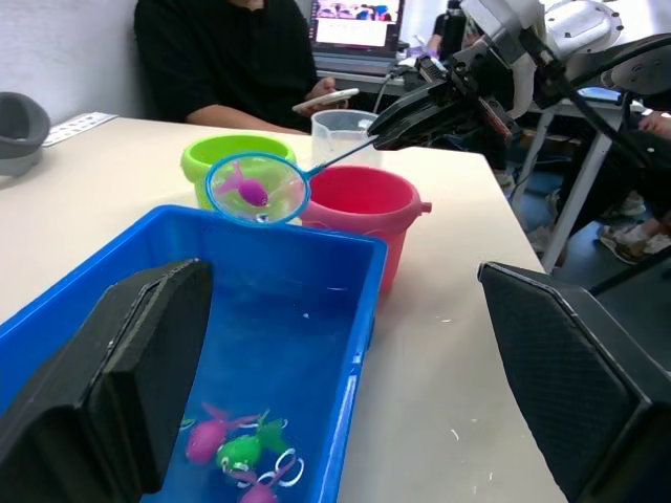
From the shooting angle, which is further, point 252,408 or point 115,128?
point 115,128

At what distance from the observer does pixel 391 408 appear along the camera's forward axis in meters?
0.295

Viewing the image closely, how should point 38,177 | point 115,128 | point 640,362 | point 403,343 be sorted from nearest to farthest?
1. point 640,362
2. point 403,343
3. point 38,177
4. point 115,128

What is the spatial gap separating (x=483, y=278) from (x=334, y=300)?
258 mm

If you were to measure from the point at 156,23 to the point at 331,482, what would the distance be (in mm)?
1002

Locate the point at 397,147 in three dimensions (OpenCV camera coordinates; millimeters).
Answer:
(56, -81, 332)

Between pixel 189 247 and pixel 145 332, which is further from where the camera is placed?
pixel 189 247

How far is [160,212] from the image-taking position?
341 mm

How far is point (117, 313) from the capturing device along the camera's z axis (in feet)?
0.217

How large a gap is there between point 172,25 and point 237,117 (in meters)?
0.237

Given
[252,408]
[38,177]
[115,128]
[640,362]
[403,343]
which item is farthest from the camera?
[115,128]

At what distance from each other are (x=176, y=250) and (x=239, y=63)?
0.761m

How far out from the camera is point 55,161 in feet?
2.132

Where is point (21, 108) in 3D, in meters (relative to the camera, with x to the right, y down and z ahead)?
(-0.472, -0.213, 0.629)

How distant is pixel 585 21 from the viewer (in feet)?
0.939

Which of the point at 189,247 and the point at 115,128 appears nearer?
the point at 189,247

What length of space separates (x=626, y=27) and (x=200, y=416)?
39.7cm

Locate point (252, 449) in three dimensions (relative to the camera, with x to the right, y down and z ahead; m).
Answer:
(-0.043, 0.115, 0.230)

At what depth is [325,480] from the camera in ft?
0.548

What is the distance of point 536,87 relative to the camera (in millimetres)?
290

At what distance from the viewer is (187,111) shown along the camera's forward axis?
3.091ft

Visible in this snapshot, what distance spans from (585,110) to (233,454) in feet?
1.110

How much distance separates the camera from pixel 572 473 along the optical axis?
0.067m
